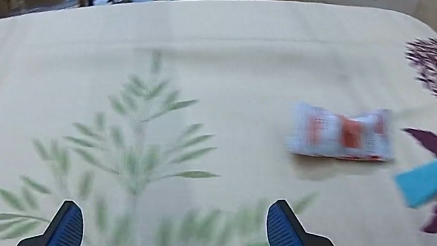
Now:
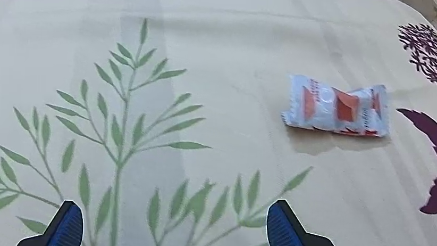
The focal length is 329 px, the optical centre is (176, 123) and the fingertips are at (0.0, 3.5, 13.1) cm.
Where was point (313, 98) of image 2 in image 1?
[318, 126]
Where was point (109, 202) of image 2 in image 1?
[124, 228]
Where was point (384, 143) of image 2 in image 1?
[388, 166]
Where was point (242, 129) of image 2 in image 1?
[249, 157]
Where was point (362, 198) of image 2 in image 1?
[365, 221]
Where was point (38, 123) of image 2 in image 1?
[57, 154]
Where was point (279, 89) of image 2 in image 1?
[286, 116]
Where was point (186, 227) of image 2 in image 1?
out of view
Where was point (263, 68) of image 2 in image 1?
[271, 95]
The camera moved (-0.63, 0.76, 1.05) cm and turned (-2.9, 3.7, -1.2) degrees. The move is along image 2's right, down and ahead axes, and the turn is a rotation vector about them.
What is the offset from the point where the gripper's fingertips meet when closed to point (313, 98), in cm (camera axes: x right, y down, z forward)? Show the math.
In image 1: (318, 126)
Lens distortion: large, but it mostly cancels out here
Without the rotation = (318, 126) rotated by (2.9, -3.7, 1.2) degrees = (294, 112)
Shift in x = 294 - 313 = -19 px
Pixels from centre = 294 - 176 = 118 px
Depth = (focal length * move right - pixels from centre * move ahead) / shift = (329 * (-0.63) - 118 * 1.05) / (-19) = (-207.27 - 123.9) / (-19) = -331.17 / (-19) = 17.4 cm
Right of the camera ~ 7.7 cm
Down from the camera ~ -1.4 cm
Offset = (right, down, depth) - fingertips = (7.7, -1.4, 17.4) - (0.0, 3.5, 13.1) = (7.7, -4.9, 4.3) cm
Between the fingers? no
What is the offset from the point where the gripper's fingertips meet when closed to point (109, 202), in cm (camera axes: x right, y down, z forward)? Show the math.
In image 1: (124, 228)
Lens distortion: small
Without the rotation = (124, 228) rotated by (2.9, -3.7, 1.2) degrees = (101, 210)
Shift in x = 101 - 109 = -8 px, too small to triangulate
Depth ~ 14.2 cm
Right of the camera = (x - centre x) * depth / focal length = (109 - 176) * 14.2 / 329 = -2.9 cm
Down from the camera = (y - centre y) * depth / focal length = (202 - 123) * 14.2 / 329 = 3.4 cm
Offset = (right, down, depth) - fingertips = (-2.9, 3.4, 14.2) - (0.0, 3.5, 13.1) = (-2.9, -0.1, 1.1) cm
Between the fingers? maybe
